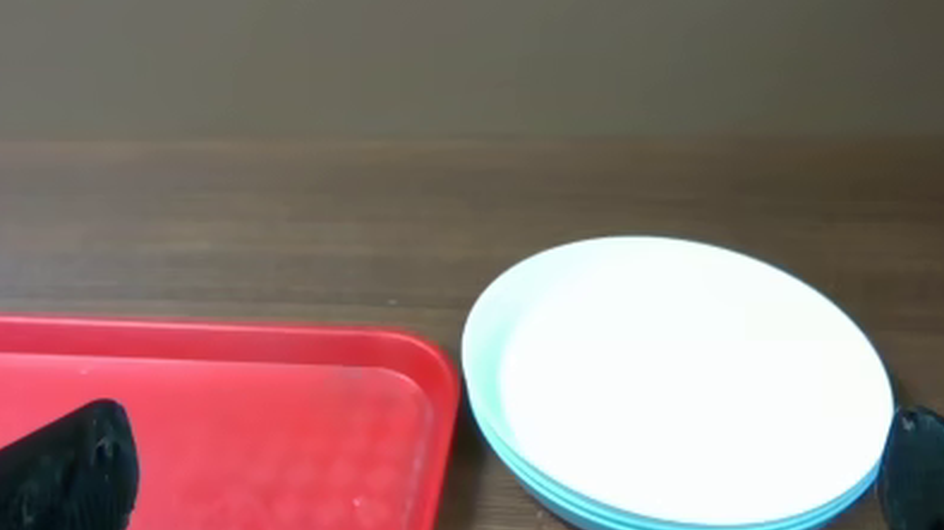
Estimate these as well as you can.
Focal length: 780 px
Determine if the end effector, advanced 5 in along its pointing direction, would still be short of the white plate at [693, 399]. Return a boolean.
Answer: true
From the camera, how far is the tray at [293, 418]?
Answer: 13.9 in
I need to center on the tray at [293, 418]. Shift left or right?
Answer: left
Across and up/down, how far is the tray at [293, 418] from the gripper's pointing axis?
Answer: 3.9 in left, then 7.3 in down
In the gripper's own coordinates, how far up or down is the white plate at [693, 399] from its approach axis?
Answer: 6.9 in down
